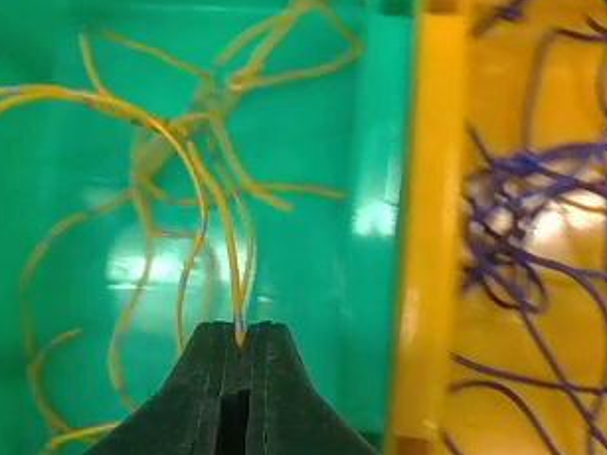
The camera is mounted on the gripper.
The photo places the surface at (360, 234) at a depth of 155 millimetres.
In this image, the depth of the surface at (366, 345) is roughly 152 millimetres.
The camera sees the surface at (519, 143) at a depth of 223 millimetres.
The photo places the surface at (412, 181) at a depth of 153 millimetres.
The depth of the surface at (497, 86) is 225 millimetres.
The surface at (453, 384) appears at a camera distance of 221 millimetres.
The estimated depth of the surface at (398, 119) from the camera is 155 millimetres.
